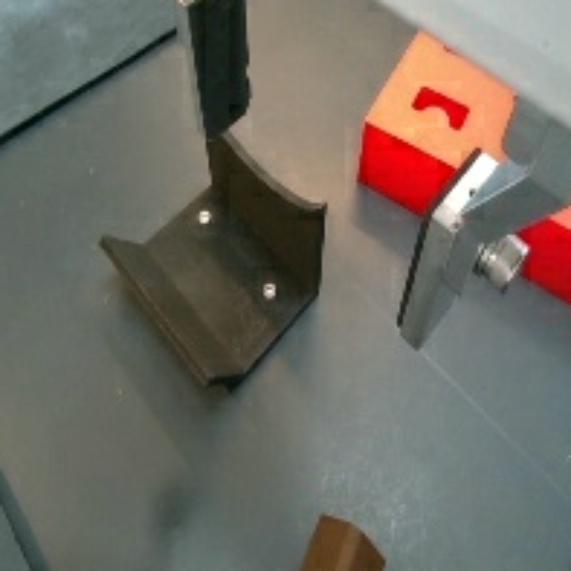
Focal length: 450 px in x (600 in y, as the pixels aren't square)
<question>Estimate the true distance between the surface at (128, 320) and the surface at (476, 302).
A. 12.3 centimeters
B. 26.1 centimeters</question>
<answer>B</answer>
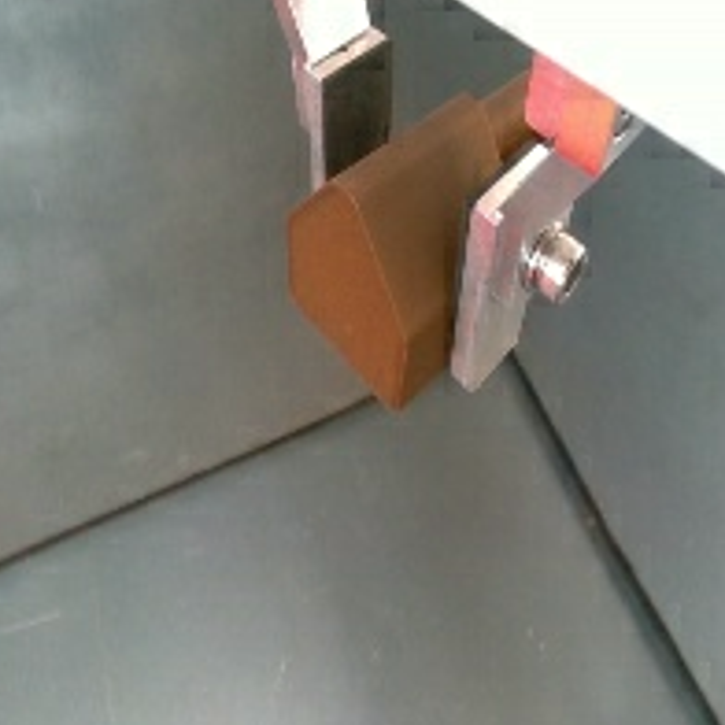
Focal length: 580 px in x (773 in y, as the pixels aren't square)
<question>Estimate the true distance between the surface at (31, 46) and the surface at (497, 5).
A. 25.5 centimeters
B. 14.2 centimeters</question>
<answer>A</answer>
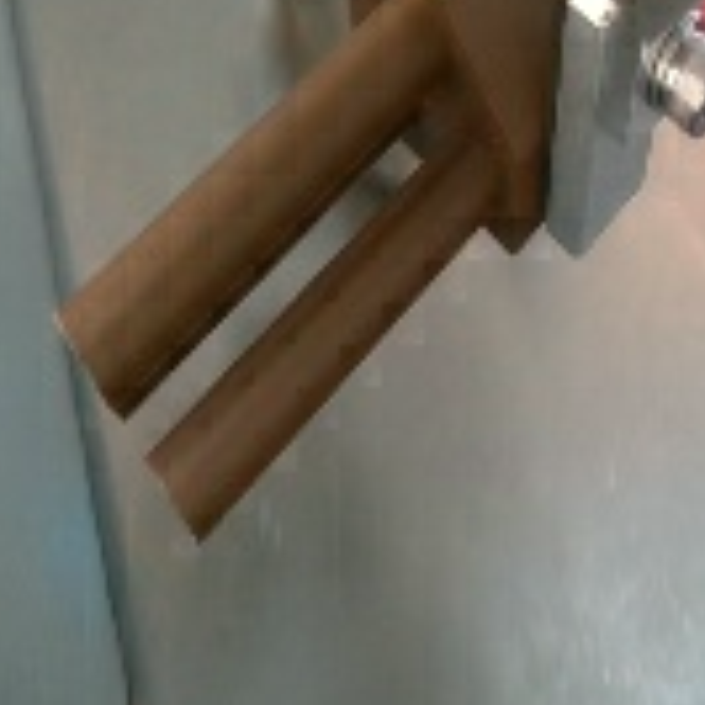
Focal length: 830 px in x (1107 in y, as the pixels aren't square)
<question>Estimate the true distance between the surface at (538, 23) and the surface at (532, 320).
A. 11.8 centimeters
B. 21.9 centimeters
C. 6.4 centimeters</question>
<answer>B</answer>
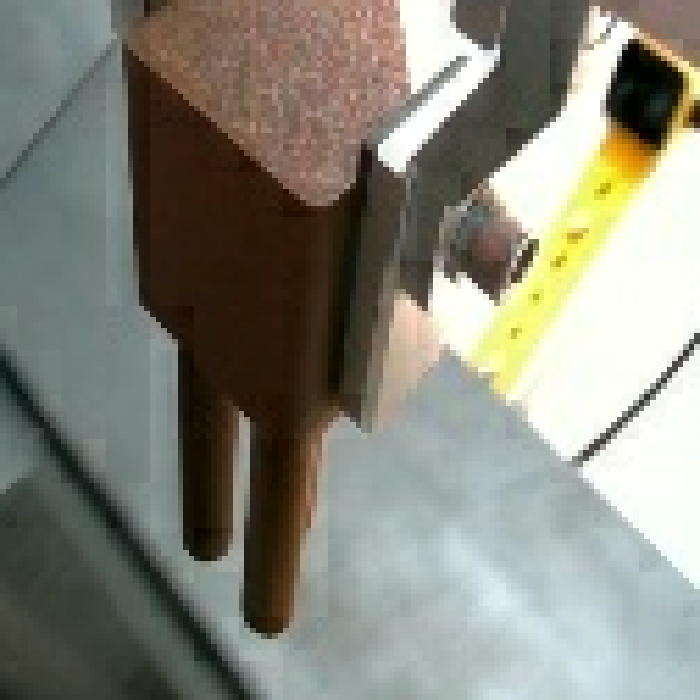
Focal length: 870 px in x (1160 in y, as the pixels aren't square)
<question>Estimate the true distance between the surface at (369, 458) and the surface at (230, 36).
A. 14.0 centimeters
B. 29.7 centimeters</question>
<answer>B</answer>
